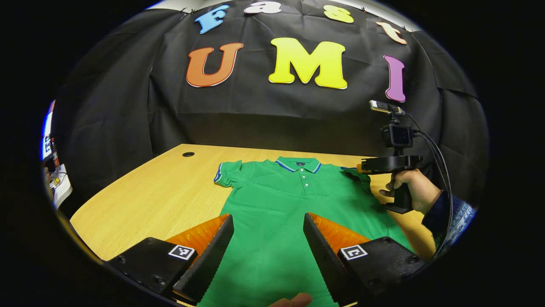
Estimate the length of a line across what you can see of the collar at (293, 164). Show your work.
Actual size: about 15.6 cm
Opposite edges: (278, 164), (320, 166)
Size in pixels = sqrt((320 - 278)^2 + (166 - 164)^2) = 42 px
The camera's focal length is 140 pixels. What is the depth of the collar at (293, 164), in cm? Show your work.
Distance from the camera = focal length * actual size / size in pixels = 140 * 15.6 / 42 = 52.0 cm
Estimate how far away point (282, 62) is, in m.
0.443
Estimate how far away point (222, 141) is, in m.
0.625
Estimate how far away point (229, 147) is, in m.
0.635
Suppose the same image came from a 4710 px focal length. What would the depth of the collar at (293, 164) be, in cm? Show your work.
Distance from the camera = focal length * actual size / size in pixels = 4710 * 15.6 / 42 = 1749.4 cm
